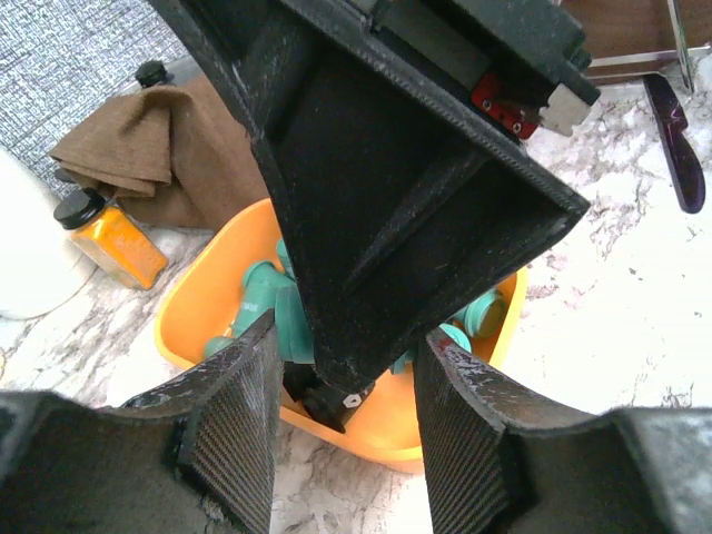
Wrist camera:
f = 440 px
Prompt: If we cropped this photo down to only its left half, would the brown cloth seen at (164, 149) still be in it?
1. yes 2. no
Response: 1

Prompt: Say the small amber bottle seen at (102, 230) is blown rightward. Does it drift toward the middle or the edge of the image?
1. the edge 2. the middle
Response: 2

